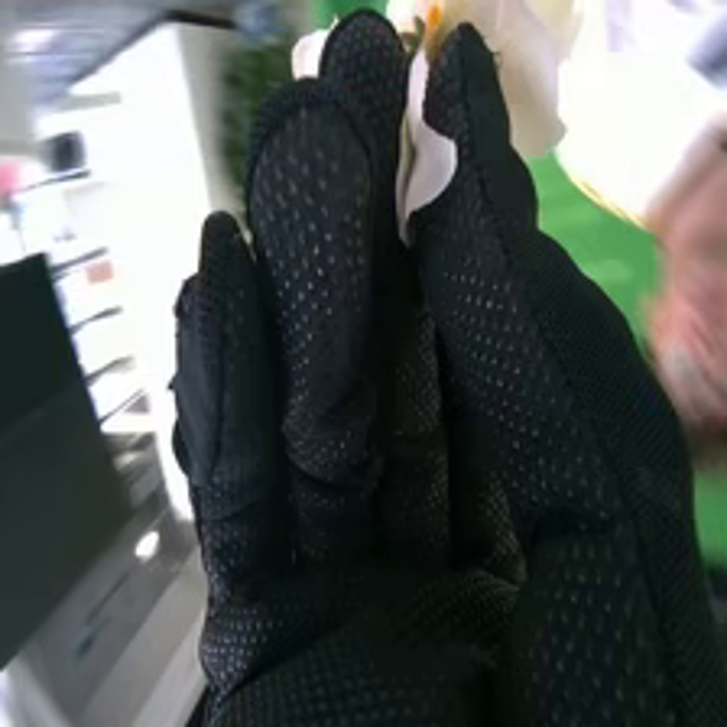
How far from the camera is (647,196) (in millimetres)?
671

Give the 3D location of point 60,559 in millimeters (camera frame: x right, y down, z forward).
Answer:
(-634, 231, 750)

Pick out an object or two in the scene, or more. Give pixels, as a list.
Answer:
- cream flower [527, 73]

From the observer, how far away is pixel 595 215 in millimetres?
1052

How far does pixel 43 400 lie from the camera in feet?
2.410

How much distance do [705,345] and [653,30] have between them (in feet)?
1.062

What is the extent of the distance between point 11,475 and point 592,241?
4.684 ft

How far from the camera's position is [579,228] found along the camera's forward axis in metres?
1.081

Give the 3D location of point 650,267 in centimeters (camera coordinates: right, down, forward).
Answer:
(79.7, -14.7, 102.1)

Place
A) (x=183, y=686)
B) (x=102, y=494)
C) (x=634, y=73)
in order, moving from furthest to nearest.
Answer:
(x=183, y=686) > (x=102, y=494) > (x=634, y=73)

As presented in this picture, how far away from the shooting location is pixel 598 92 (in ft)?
2.145

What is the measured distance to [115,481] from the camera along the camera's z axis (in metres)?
0.870

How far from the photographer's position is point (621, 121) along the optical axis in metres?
0.651

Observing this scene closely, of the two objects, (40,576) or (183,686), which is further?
(183,686)

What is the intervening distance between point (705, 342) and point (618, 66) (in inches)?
12.52

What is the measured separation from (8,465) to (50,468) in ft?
0.225

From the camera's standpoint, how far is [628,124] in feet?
2.124

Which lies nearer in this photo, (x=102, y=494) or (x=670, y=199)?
(x=670, y=199)
